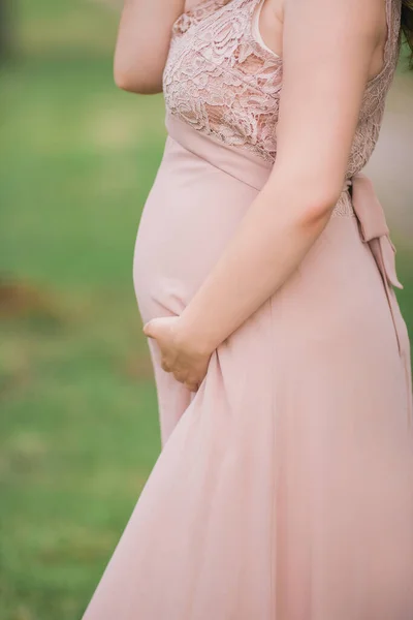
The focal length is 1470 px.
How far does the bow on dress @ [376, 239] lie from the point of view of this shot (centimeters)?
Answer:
about 187.5cm
